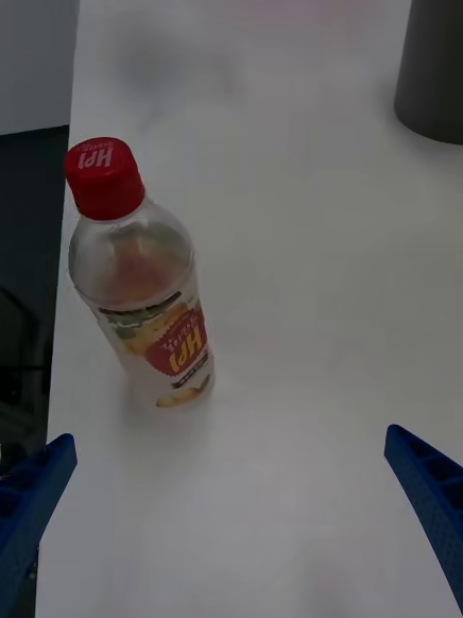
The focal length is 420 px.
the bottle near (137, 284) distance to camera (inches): 8.0
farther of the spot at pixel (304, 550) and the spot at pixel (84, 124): spot at pixel (84, 124)
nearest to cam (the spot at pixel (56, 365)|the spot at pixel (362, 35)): spot at pixel (56, 365)
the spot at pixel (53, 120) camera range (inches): 72.7
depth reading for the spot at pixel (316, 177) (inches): 19.0
